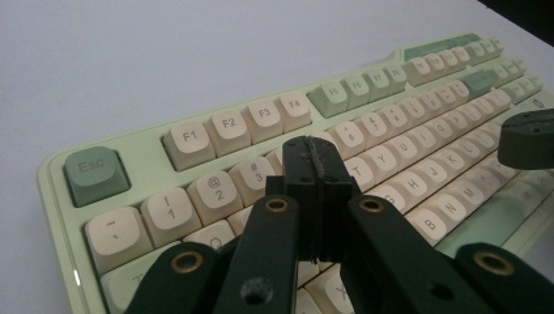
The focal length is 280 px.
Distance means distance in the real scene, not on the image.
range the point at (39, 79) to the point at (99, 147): 109 millimeters
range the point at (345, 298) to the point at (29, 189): 148 millimeters
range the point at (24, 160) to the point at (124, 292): 102 millimeters
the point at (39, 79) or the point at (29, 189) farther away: The point at (39, 79)
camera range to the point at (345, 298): 102 millimeters
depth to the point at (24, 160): 139 millimeters
